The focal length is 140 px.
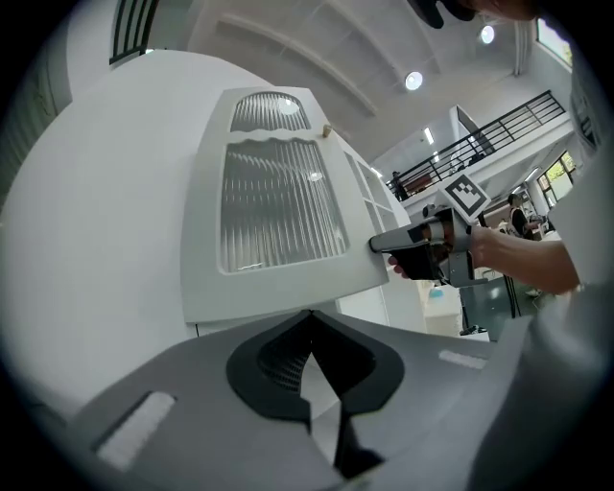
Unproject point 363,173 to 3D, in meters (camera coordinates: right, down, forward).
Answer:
(0.338, -0.450, 0.822)

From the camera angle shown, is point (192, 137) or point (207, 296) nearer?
point (207, 296)

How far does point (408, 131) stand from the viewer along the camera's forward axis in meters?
3.697

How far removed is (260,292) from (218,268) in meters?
0.058

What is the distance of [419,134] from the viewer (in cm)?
371.3

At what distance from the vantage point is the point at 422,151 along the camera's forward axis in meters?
4.248

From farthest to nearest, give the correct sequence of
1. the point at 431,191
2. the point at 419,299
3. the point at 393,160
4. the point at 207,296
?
the point at 393,160 → the point at 431,191 → the point at 419,299 → the point at 207,296

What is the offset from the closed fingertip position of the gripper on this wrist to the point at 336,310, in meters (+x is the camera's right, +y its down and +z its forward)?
(0.052, 0.092, 0.192)

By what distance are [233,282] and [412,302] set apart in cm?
95.0

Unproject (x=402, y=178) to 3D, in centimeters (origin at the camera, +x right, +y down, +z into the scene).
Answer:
(324.6, -230.0, 427.9)

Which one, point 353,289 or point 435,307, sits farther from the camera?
point 435,307

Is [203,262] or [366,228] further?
[366,228]

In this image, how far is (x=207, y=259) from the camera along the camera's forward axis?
0.504 feet

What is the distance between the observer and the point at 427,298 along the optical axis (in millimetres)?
1097

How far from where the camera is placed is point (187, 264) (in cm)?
15.1

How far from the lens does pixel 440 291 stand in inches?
48.46

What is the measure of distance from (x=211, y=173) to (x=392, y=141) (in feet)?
19.968

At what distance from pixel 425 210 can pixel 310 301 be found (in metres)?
0.242

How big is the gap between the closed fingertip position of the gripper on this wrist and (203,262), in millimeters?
145

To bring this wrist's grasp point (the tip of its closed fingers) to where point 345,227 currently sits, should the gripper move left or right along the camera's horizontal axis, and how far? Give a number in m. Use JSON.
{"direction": "right", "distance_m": 0.051}

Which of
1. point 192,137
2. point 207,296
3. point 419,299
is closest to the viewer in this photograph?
point 207,296

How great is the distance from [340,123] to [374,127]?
1191 millimetres

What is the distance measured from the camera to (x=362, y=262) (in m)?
0.210

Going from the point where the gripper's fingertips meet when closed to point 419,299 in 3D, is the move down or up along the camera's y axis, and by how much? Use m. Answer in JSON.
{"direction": "down", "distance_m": 0.267}

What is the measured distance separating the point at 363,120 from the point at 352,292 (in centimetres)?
553.4

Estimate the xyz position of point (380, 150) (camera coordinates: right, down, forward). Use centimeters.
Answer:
(255.0, -339.9, 433.8)

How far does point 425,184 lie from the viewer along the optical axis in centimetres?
339.9
